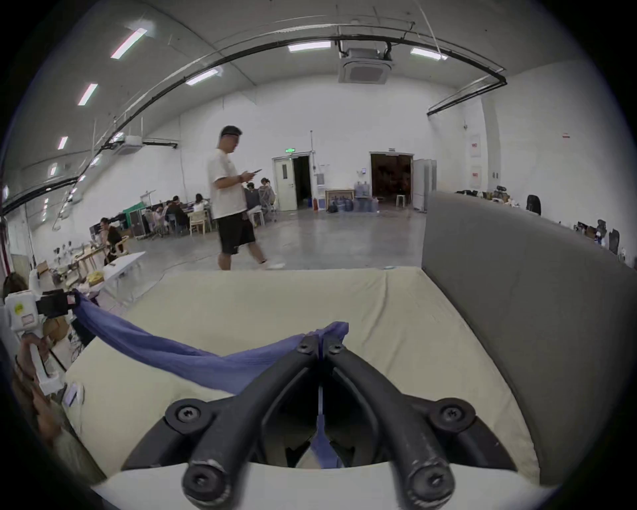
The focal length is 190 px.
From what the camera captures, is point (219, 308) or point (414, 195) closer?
point (219, 308)

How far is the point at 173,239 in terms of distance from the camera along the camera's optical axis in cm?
470.8

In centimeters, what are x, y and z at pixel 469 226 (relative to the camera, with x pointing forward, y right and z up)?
(61.0, 62.2, 11.8)

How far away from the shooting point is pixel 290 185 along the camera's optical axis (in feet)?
22.00

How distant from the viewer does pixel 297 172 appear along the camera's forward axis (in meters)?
6.67

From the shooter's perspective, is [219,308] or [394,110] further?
[394,110]

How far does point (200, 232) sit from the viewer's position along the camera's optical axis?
16.482 feet

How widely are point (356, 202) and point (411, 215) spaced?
1.84 m

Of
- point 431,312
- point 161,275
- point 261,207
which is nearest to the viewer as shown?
point 431,312

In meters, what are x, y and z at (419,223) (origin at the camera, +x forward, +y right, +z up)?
(4.424, 2.638, 0.818)

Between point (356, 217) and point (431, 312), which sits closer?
point (431, 312)

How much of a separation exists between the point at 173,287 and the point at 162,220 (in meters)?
5.95

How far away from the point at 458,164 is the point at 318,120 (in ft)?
18.50

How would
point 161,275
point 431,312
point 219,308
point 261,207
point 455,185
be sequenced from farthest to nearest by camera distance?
point 455,185
point 261,207
point 161,275
point 219,308
point 431,312

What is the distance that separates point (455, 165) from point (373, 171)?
342.7 centimetres

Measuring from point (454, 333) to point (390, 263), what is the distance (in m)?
1.88

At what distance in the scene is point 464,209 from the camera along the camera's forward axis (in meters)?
0.63

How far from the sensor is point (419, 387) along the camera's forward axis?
429 millimetres

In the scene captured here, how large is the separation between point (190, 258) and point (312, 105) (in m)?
6.29

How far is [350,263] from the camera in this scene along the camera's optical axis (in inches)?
99.28

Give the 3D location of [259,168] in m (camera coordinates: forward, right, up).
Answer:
(6.427, -2.229, 3.279)

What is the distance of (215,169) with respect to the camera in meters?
1.39

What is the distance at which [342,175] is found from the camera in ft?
20.70
